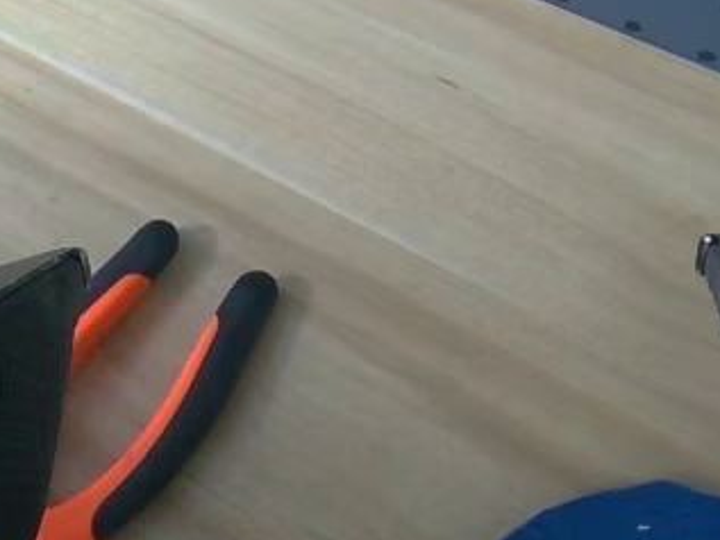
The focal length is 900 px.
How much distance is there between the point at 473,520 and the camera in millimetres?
238

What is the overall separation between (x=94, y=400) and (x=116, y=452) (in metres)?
0.02

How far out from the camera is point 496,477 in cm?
24.2

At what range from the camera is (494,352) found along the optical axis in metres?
0.26

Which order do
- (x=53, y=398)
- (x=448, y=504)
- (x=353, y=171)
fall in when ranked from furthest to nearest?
(x=353, y=171) → (x=448, y=504) → (x=53, y=398)

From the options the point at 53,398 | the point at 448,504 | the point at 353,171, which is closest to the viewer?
the point at 53,398

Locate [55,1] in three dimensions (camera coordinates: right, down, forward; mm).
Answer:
(-108, -95, 304)

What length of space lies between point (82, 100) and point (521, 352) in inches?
6.36

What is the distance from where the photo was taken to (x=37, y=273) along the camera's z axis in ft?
0.30

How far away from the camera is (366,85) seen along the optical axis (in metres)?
0.29

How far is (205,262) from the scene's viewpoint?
266 millimetres

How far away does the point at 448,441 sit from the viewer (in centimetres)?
24.6

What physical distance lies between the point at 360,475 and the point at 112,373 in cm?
7.5

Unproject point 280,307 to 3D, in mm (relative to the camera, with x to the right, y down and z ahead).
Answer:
(-23, 11, 260)

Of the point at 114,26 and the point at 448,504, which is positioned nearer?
the point at 448,504

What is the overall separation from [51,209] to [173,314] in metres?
0.06

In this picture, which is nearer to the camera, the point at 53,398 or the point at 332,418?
the point at 53,398

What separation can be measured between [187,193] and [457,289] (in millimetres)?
88

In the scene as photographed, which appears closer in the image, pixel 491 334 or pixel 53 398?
pixel 53 398

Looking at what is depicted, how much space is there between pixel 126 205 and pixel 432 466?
0.396ft

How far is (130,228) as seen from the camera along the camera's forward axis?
271 millimetres

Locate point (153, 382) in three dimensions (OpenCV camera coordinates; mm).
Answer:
(-58, 31, 251)

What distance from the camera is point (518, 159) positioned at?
27.7 centimetres
